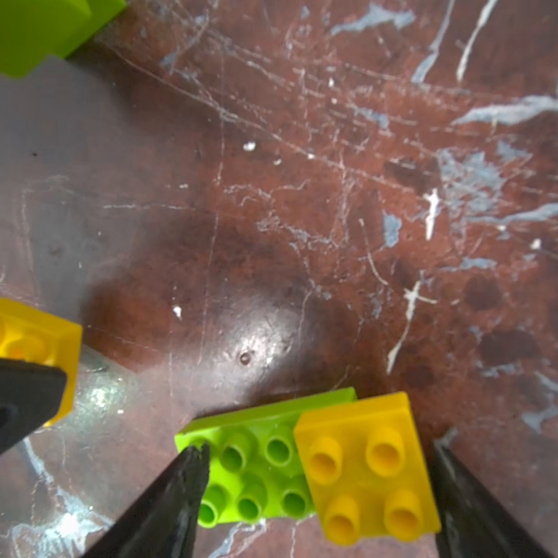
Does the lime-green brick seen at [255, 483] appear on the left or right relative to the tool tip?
left
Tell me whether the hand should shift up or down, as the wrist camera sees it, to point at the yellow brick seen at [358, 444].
up
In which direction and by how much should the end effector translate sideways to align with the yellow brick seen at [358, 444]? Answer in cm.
right by 1
